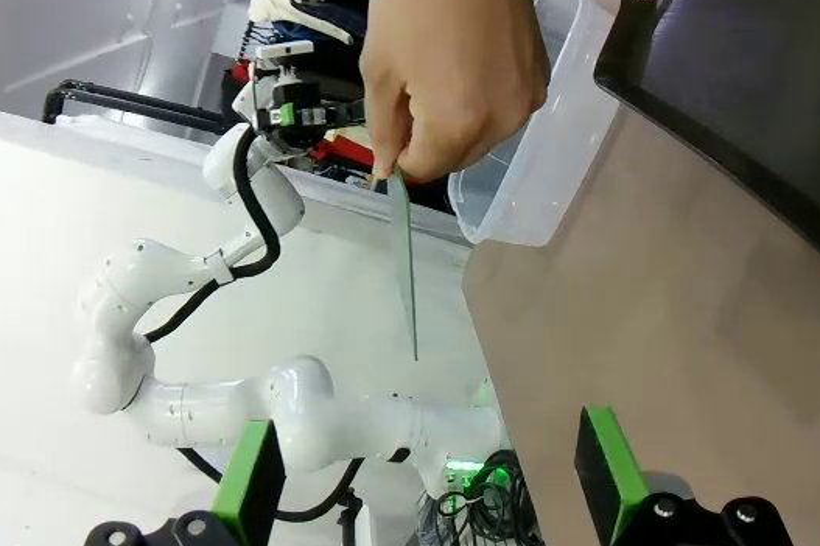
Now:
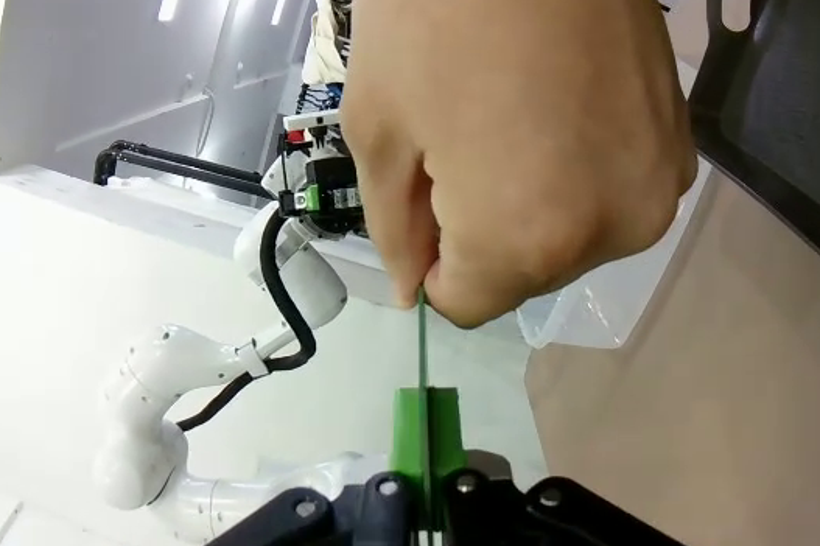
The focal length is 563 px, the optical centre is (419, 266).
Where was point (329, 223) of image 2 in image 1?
[295, 139]
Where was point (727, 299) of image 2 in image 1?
[630, 201]
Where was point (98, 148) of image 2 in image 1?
[47, 88]
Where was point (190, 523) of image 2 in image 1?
[163, 424]
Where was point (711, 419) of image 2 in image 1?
[618, 294]
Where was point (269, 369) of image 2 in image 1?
[235, 276]
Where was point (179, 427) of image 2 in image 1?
[147, 338]
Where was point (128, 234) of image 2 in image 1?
[79, 169]
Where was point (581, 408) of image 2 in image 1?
[511, 302]
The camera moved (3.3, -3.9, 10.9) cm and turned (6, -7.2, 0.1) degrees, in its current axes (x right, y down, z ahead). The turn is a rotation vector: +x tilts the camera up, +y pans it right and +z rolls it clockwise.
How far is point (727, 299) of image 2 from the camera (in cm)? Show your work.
Same point in image 1: (630, 201)
Lens distortion: too large to triangulate
Depth ≈ 41.4 cm
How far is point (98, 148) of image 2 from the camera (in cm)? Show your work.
Same point in image 1: (47, 88)
Lens distortion: too large to triangulate
Depth ≈ 252.2 cm
